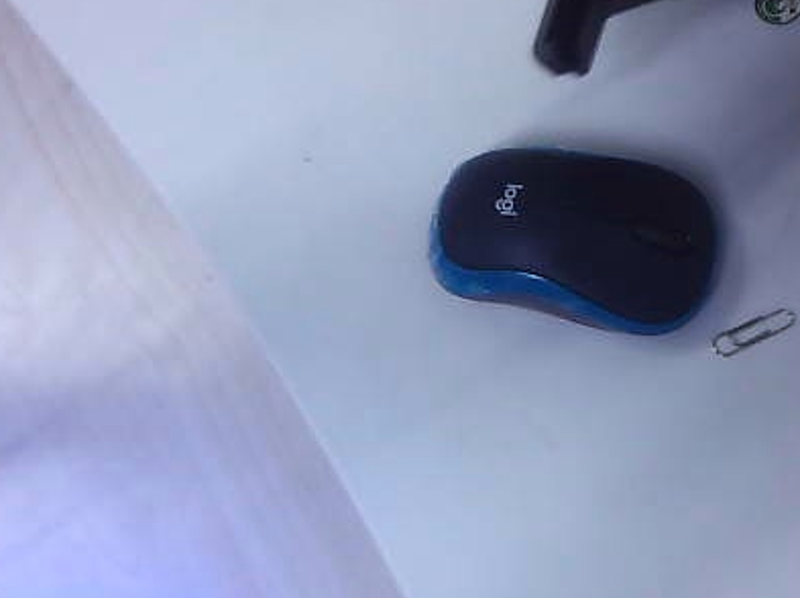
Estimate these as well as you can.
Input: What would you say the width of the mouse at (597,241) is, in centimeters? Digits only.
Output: 5.4
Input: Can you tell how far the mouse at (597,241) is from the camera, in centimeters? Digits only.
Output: 29.2
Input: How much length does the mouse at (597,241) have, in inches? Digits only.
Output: 3.7
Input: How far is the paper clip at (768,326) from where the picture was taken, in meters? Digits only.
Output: 0.308
